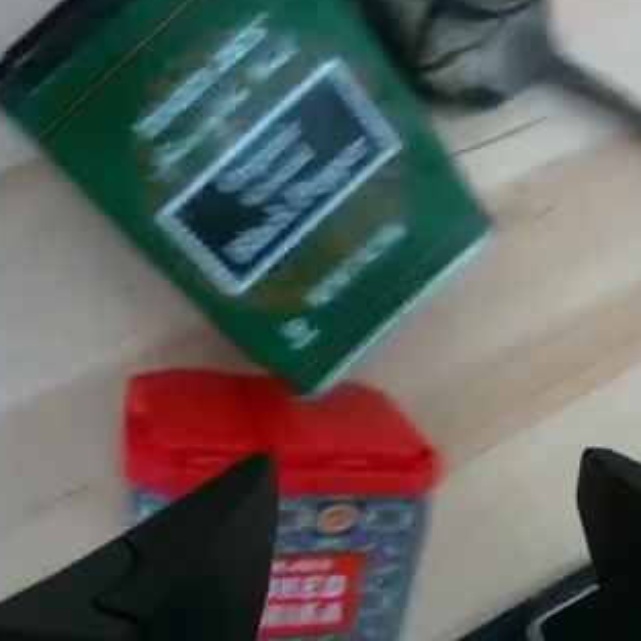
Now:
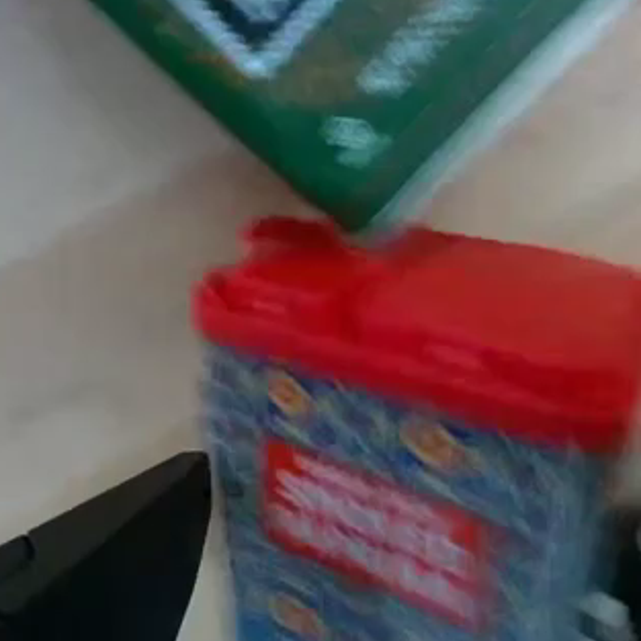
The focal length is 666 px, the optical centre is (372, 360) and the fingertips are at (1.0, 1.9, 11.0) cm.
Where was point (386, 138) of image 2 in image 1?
[322, 333]
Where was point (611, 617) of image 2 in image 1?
out of view
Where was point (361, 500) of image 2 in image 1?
[280, 576]
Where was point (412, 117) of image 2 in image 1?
[341, 321]
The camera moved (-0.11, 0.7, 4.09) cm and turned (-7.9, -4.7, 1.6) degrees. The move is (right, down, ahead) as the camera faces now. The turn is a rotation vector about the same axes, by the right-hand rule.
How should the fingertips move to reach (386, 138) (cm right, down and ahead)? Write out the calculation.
Match in image 1: (322, 333)
Lens distortion: small
With the camera's turn undone = (322, 333) rotated by (7.9, 4.7, -1.6) degrees = (374, 241)
Shift in y = 241 - 138 = 103 px
Pixels from centre = 241 - 360 = -119 px
Depth = (focal length * move down - pixels from centre * move ahead) / shift = (666 * 0.7 - (-119) * 4.09) / 103 = (466.2 - (-486.71)) / 103 = 952.91 / 103 = 9.3 cm
Right of the camera = (x - centre x) * depth / focal length = (386 - 372) * 9.3 / 666 = 0.2 cm
Down from the camera = (y - centre y) * depth / focal length = (138 - 360) * 9.3 / 666 = -3.1 cm
Offset = (right, down, depth) - fingertips = (0.2, -3.1, 9.3) - (1.0, 1.9, 11.0) = (-0.8, -5.0, -1.7) cm
Would closing now pinch that exact spot? no
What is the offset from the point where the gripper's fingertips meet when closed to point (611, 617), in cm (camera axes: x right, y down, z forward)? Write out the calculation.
Match in image 1: out of view, so can't triangulate
Depth by eye ≈ 17.7 cm
Right of the camera = (x - centre x) * depth / focal length = (611 - 372) * 17.7 / 666 = 6.4 cm
Down from the camera = (y - centre y) * depth / focal length = (617 - 360) * 17.7 / 666 = 6.8 cm
Offset = (right, down, depth) - fingertips = (6.4, 6.8, 17.7) - (1.0, 1.9, 11.0) = (5.4, 4.9, 6.7) cm
Would closing now pinch that exact spot? no
